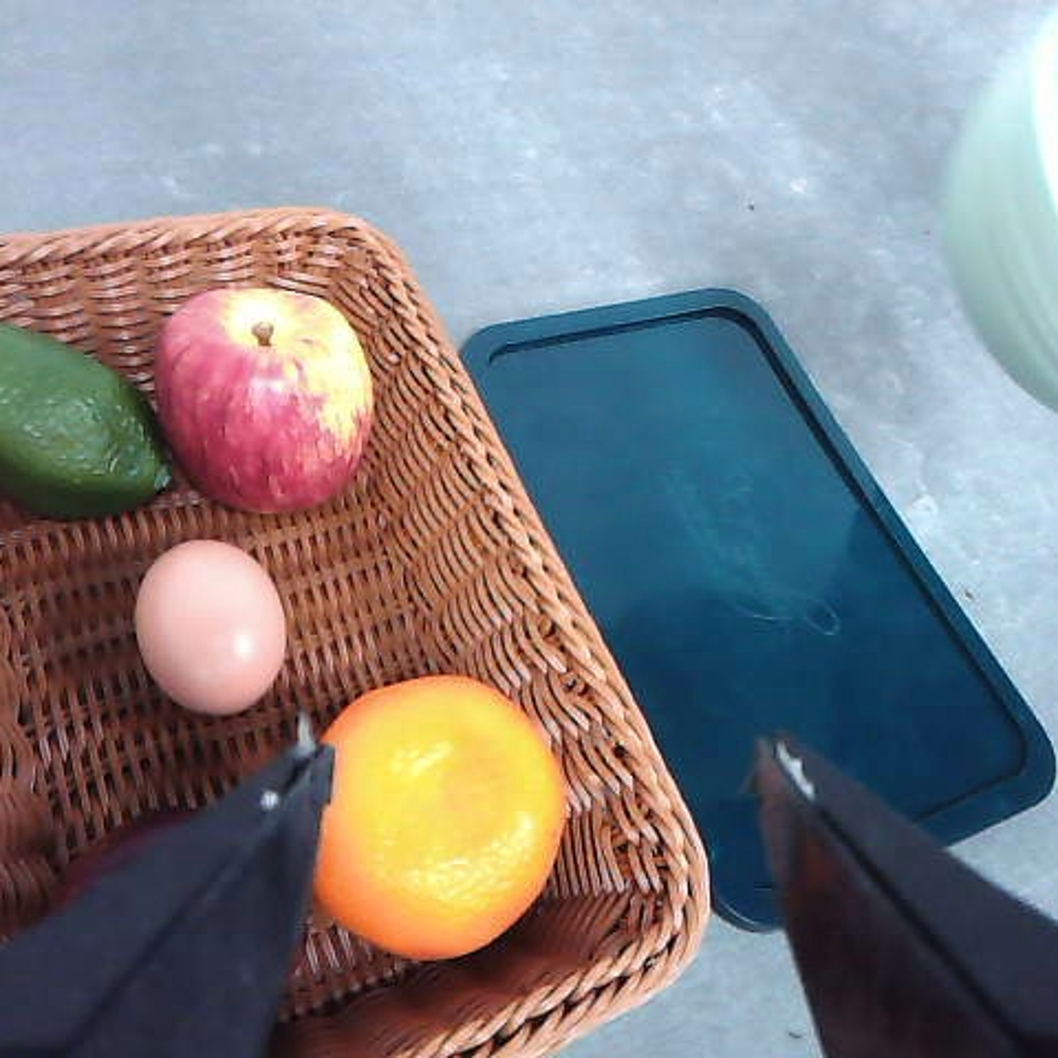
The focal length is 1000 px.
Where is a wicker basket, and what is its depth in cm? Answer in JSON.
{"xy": [12, 732], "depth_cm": 30.3}
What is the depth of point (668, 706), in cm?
37.8
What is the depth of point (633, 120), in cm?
57.1
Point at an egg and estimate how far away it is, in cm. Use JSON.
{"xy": [208, 616], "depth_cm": 30.2}
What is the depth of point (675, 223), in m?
0.531
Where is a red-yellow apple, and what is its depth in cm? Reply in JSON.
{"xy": [263, 369], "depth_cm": 31.6}
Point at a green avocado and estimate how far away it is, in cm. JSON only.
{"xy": [23, 413], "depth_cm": 31.0}
